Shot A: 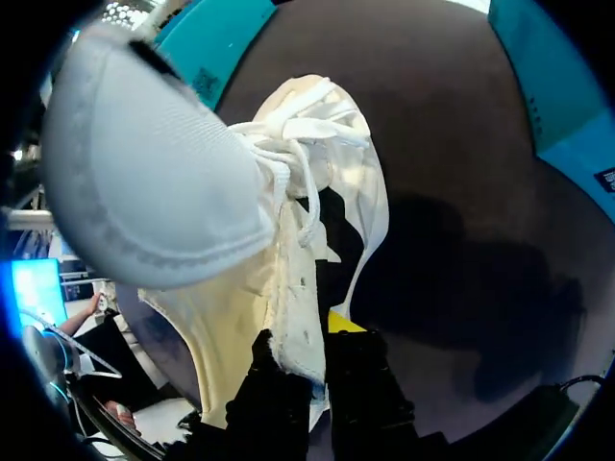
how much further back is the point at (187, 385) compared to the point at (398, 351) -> About 0.135m.
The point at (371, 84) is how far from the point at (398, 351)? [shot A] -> About 0.262m.
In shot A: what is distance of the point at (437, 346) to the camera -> About 0.143m.
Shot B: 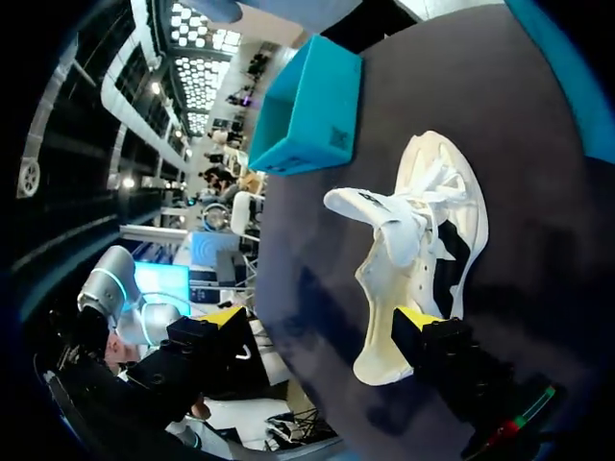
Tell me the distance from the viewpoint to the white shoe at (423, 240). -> About 0.152m.
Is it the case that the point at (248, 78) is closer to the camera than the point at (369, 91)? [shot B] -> No.
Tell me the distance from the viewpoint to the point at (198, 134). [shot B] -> About 5.875m.
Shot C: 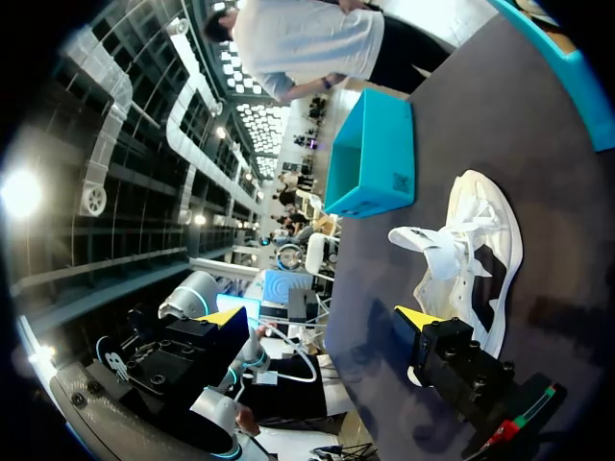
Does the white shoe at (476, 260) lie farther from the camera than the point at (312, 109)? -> No.
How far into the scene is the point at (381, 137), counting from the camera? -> About 0.411m.
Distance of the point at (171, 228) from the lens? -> About 5.181m.
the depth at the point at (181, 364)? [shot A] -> About 0.286m.
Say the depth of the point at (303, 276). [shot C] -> About 3.258m.
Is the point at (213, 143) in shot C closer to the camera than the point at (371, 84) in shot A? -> No.
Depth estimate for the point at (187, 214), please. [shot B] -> About 5.782m.
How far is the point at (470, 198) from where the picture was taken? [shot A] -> About 0.134m.
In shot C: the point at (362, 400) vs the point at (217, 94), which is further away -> The point at (217, 94).
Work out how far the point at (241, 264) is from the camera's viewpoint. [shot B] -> About 2.680m.
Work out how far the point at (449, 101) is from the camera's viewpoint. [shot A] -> About 0.133m.
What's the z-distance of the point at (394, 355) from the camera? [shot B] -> About 0.169m.
